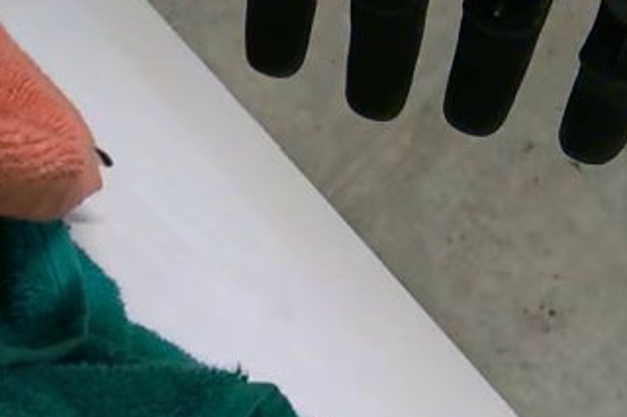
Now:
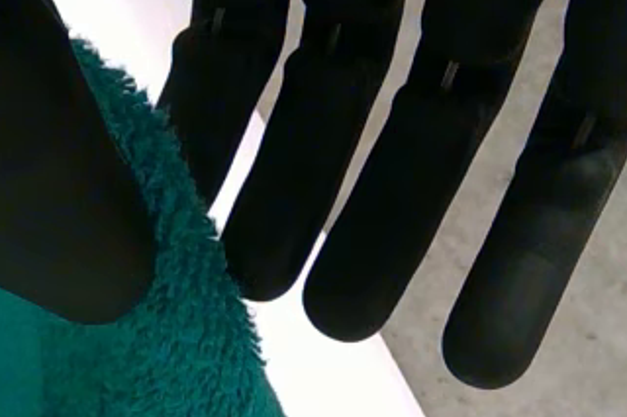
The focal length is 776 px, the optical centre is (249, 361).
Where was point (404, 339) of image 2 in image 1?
[457, 319]
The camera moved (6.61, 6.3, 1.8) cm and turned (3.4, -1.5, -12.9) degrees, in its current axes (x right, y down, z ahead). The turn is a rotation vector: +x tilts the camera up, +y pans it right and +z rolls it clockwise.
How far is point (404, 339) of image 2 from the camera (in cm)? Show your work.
In image 1: (457, 319)
Lens distortion: small
Without the rotation = (457, 319) rotated by (-3.4, 1.5, 12.9) degrees = (478, 415)
Shift in y = 415 - 339 = 76 px
Pixels from centre = 415 - 361 = 54 px
Depth = (focal length · move down - pixels from centre · move ahead) / shift = (776 · 6.3 - 54 · 1.8) / 76 = (4888.8 - 97.2) / 76 = 4791.6 / 76 = 63.0 cm
